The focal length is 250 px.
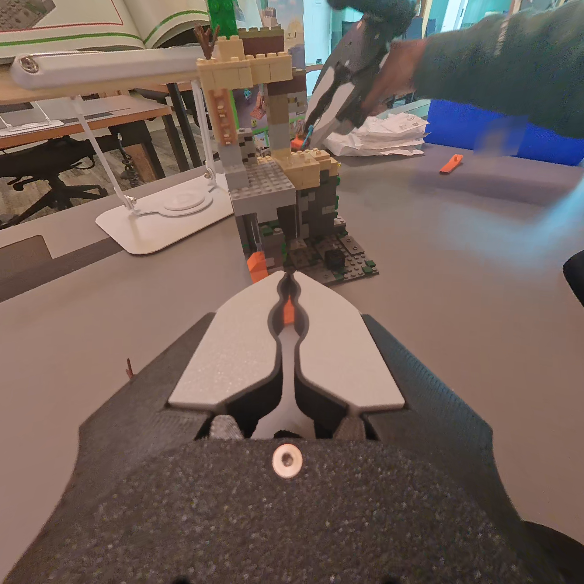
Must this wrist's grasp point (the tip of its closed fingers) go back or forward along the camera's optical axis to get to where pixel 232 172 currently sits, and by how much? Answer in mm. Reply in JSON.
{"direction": "forward", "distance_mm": 36}

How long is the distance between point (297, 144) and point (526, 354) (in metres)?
0.37

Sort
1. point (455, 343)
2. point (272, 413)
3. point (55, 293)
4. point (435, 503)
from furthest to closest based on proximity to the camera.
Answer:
1. point (55, 293)
2. point (455, 343)
3. point (272, 413)
4. point (435, 503)

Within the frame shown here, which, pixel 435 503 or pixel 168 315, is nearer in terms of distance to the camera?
pixel 435 503

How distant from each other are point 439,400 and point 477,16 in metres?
7.13

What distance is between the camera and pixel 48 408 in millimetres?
175

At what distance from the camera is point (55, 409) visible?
6.87 inches

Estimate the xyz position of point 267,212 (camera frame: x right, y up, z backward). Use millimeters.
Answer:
(-19, 62, -191)

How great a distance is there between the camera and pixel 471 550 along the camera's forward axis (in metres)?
0.04

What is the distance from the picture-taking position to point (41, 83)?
215mm

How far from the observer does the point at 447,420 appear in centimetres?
6.1

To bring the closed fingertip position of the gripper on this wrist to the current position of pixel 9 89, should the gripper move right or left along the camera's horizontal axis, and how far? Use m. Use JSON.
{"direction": "left", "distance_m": 0.243}

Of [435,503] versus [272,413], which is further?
[272,413]

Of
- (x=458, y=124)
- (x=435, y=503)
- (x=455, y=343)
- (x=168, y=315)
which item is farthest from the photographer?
(x=458, y=124)

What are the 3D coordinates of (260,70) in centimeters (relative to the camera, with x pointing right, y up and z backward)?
(-2.2, 15.4, -17.0)

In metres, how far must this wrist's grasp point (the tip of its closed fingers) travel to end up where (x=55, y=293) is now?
0.28

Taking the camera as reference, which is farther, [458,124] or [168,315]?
[458,124]

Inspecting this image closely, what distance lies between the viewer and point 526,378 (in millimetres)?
172

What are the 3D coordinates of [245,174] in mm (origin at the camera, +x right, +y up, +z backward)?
(-35, 87, -183)

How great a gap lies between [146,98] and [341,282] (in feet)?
6.85

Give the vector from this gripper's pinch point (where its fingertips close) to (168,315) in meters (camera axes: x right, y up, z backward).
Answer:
(-0.115, -0.031, -0.088)

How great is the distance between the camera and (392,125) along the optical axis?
0.52 m

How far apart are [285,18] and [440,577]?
64.8 centimetres

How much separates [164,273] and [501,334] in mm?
326

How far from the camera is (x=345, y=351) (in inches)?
3.11

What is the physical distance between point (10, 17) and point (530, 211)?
0.57 meters

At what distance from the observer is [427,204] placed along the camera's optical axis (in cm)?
35.0
